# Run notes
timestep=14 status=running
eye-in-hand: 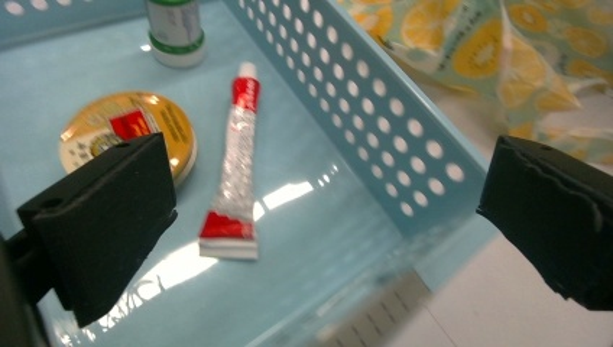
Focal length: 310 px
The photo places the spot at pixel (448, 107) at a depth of 27.3 cm.
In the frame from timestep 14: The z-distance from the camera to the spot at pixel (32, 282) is 5.2 cm.
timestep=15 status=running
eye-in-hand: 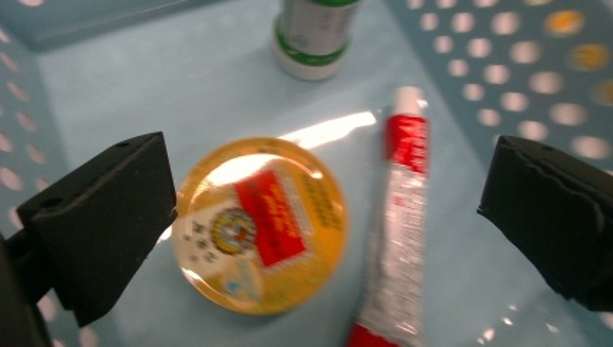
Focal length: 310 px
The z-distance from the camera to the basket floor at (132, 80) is 15.7 cm.
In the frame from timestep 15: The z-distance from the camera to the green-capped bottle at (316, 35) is 13.9 cm.
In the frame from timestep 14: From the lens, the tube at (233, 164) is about 19.0 cm away.
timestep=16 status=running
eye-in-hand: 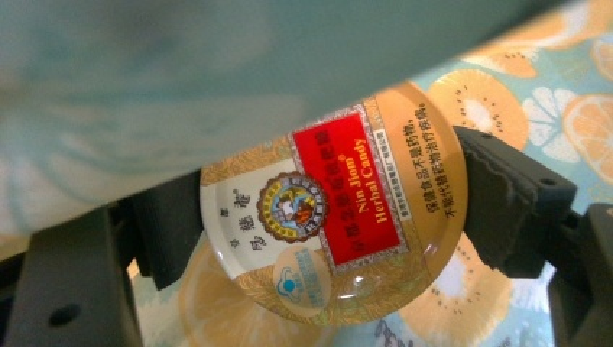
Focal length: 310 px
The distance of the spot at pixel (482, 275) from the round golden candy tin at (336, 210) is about 7.8 cm.
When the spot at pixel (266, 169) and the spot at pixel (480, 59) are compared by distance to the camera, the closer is the spot at pixel (266, 169).
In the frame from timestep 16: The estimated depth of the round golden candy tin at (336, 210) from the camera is 7.1 cm.
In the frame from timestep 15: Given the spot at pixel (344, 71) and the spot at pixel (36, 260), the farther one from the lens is the spot at pixel (344, 71).
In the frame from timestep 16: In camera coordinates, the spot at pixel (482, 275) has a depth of 11.4 cm.
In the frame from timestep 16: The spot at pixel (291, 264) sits 6.9 cm from the camera.
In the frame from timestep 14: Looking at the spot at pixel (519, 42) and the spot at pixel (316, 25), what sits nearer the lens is the spot at pixel (316, 25).
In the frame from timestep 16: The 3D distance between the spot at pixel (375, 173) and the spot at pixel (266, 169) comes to 2.5 cm.
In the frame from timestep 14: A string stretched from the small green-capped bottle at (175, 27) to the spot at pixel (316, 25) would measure 9.5 cm.
